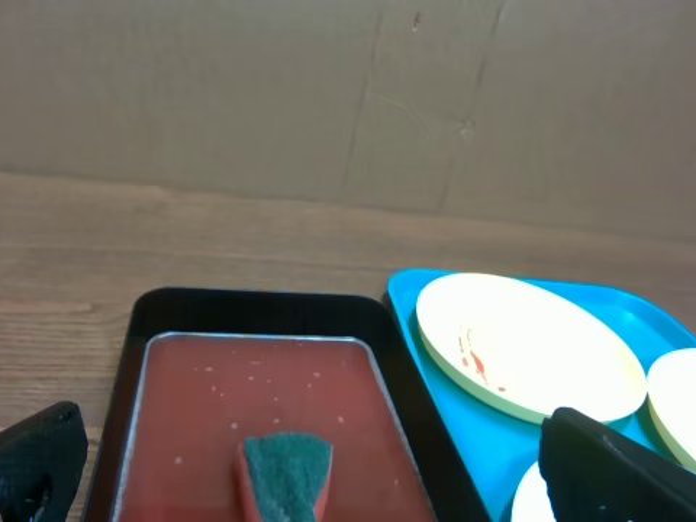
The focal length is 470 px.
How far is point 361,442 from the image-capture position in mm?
299

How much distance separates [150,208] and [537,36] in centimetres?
49.5

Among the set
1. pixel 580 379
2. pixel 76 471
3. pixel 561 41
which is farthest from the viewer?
pixel 561 41

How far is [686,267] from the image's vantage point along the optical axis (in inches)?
26.39

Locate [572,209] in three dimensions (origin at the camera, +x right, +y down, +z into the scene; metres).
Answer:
(0.323, -0.075, 0.705)

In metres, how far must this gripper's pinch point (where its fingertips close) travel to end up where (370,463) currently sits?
0.214

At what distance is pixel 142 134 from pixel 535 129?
492mm

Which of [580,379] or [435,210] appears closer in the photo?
[580,379]

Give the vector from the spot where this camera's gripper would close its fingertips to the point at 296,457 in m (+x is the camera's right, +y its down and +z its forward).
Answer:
(-0.020, 0.070, 0.151)

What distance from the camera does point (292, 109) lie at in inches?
21.68

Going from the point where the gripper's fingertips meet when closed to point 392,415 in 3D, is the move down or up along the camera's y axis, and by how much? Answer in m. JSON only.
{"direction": "down", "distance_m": 0.072}

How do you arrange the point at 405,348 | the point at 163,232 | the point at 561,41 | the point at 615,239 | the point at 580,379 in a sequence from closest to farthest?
1. the point at 405,348
2. the point at 580,379
3. the point at 163,232
4. the point at 561,41
5. the point at 615,239

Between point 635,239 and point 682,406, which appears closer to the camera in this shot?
point 682,406

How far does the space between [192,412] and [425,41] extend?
47.1cm

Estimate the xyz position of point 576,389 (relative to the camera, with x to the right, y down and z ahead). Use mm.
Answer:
(183, 103, 391)

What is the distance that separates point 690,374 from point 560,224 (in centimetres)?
34.2

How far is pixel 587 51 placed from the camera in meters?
0.595

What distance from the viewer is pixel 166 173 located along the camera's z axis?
55.4 cm

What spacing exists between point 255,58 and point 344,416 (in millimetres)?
398

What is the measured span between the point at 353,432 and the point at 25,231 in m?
0.362

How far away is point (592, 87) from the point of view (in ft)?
2.032

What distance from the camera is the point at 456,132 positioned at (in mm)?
609

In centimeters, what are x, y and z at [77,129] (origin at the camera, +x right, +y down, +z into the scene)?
(-30.6, -14.8, 50.9)

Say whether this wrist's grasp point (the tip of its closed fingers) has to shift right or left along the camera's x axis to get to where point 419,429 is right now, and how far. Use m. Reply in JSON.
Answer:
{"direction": "right", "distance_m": 0.053}

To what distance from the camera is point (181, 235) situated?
47.8 cm

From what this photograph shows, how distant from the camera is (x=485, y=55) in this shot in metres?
0.570

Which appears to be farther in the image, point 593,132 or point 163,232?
point 593,132
